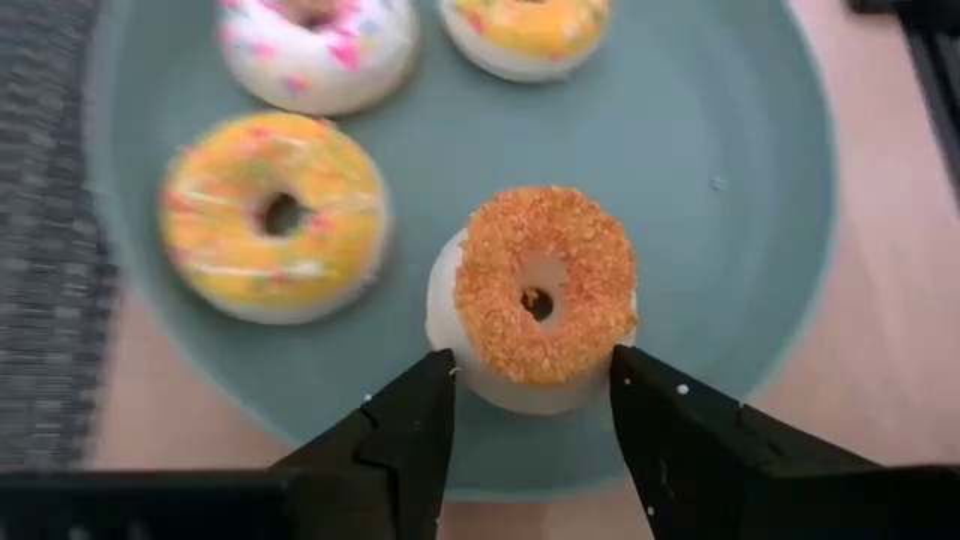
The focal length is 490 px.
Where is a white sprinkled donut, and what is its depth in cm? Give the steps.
Position in the image: (321, 62)
Endpoints: (225, 57), (414, 57)
Apparent size = 414 - 225 = 189 px
Actual size ~ 4.8 cm
Distance = focal length * actual size / apparent size = 490 * 4.8 / 189 = 12.4 cm
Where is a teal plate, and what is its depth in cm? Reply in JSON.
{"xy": [681, 128], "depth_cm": 14.9}
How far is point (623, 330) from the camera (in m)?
0.10
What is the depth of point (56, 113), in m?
0.12
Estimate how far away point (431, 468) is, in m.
0.08
